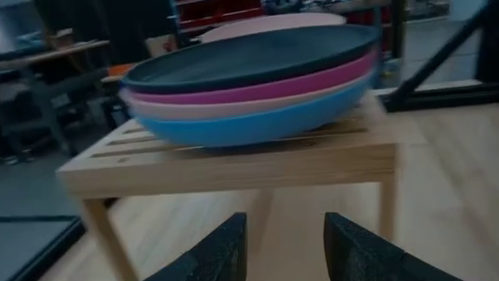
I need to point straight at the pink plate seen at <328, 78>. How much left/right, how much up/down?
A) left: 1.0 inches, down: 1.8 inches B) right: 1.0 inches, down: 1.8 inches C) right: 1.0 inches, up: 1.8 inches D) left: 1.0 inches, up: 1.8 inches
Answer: C
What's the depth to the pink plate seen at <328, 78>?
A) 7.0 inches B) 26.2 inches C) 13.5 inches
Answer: A
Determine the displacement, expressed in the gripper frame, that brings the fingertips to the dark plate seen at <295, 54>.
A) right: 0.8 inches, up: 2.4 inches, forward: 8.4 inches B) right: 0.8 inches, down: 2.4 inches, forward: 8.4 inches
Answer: A
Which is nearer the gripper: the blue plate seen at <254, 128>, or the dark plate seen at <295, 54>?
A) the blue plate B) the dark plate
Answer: A
